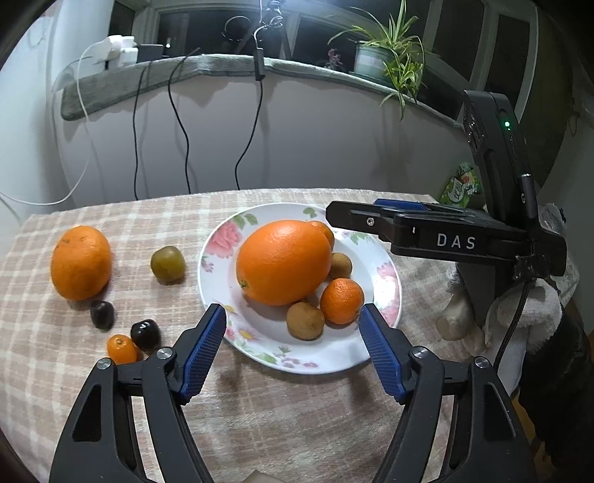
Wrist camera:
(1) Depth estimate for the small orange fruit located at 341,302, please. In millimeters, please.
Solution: The small orange fruit located at 341,302 sits about 165 mm away.
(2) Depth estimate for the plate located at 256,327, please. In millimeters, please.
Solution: The plate located at 256,327 sits about 157 mm away.
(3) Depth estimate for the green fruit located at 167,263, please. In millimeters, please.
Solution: The green fruit located at 167,263 sits about 176 mm away.
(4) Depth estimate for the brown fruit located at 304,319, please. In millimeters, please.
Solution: The brown fruit located at 304,319 sits about 157 mm away.
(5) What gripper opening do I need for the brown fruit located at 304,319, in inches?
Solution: Close to 1.1 in.
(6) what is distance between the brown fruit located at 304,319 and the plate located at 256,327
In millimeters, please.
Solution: I get 35 mm.
